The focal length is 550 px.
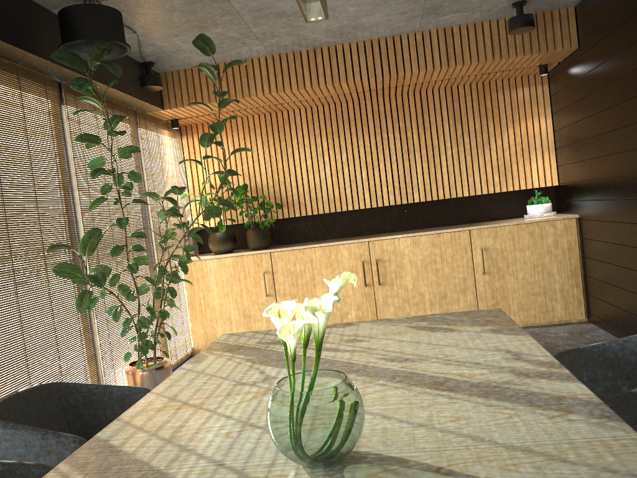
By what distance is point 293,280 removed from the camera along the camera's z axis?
6919mm

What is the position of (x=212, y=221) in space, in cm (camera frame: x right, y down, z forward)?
(-147, -24, 763)

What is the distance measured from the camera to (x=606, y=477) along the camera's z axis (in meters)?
1.36

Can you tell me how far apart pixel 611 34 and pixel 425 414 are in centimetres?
461

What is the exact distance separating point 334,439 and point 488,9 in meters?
5.25

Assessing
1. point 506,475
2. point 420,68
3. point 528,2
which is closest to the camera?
point 506,475

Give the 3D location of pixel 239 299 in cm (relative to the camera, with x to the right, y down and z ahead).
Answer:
(-101, 76, 702)

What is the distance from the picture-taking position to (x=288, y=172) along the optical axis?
294 inches

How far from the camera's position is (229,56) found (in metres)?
6.13

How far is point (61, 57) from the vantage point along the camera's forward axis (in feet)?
12.9

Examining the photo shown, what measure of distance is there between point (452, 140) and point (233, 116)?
3.34 m

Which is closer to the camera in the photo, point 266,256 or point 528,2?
point 528,2

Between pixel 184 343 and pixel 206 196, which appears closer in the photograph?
pixel 184 343

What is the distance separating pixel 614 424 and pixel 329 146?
6038 millimetres

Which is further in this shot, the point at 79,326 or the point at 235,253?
the point at 235,253

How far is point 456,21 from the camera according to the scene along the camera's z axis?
5854 millimetres

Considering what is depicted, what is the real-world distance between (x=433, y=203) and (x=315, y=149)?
1.74m

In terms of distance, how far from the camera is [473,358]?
2.47 m

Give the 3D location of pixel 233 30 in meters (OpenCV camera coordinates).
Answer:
(-0.82, -2.00, 5.30)

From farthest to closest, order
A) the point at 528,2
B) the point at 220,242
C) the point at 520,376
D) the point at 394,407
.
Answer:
the point at 220,242, the point at 528,2, the point at 520,376, the point at 394,407

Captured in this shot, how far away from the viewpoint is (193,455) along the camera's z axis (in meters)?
1.79

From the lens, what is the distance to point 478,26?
5958 mm

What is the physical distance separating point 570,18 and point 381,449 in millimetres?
5690
